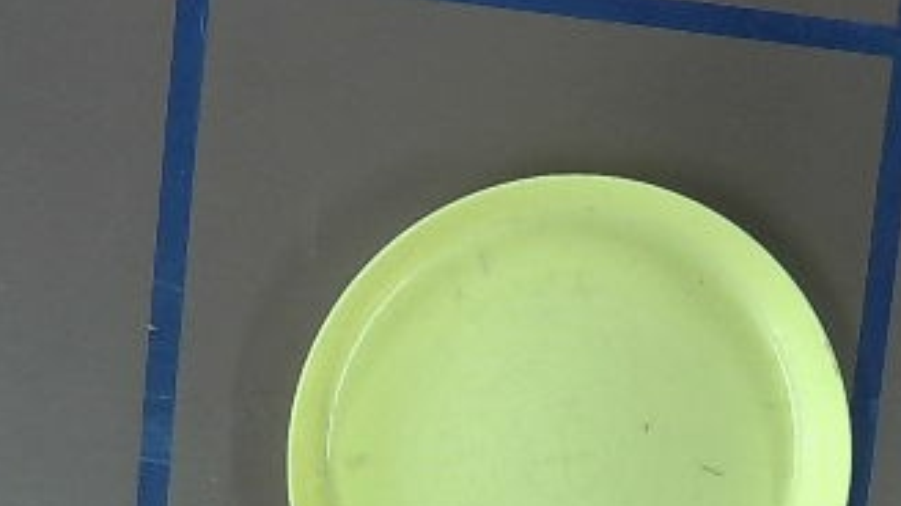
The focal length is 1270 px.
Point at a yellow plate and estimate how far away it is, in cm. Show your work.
Position in the image: (575, 441)
Edge pixels: (289, 459), (847, 459)
Span in pixels = 847 - 289 = 558 px
Actual span ~ 18.5 cm
Distance = focal length * actual span / span in pixels = 1270 * 18.5 / 558 = 42.1 cm
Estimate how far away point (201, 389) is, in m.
0.414
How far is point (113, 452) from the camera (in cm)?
41.4
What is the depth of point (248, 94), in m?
0.406
